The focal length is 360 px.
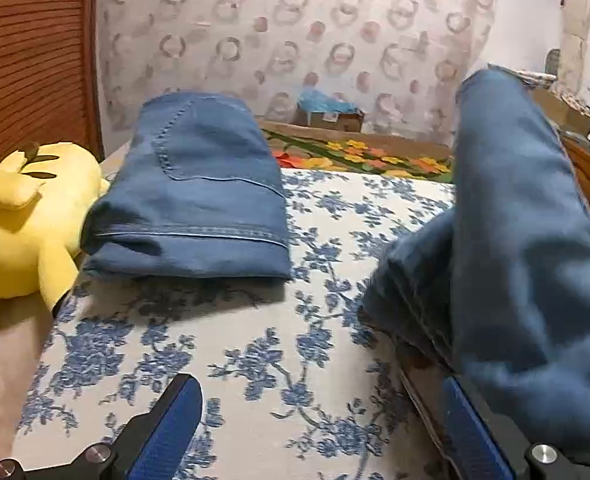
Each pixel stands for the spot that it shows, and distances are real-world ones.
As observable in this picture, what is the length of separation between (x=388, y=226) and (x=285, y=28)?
5.986 feet

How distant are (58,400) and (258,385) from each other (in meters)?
0.128

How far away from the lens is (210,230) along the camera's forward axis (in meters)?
0.260

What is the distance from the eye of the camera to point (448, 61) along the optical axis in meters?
1.867

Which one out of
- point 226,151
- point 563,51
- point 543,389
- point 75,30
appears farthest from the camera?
point 563,51

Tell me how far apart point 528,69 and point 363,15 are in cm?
113.0

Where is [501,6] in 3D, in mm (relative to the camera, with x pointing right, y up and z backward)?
(1201, 1487, -1643)

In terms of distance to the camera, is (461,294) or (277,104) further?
(277,104)

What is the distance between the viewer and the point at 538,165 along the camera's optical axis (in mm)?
149

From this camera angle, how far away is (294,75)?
1.923 metres

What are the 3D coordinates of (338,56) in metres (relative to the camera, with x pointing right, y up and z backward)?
(0.224, 1.038, -1.875)

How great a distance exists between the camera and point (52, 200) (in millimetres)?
518

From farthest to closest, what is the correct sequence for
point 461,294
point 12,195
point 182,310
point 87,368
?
1. point 12,195
2. point 182,310
3. point 87,368
4. point 461,294

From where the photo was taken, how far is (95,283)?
259 mm

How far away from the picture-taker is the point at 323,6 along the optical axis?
5.613ft

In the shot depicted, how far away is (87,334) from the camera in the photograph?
0.717 feet

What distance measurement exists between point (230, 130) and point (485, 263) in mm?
293

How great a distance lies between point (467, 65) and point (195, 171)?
2.164m

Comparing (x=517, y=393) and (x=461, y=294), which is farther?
(x=461, y=294)

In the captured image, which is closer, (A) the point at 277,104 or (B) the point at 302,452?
(B) the point at 302,452

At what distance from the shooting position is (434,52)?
184.0 cm

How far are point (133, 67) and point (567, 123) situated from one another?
2.325 metres

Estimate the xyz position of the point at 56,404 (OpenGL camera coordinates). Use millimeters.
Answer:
(-147, -93, -172)
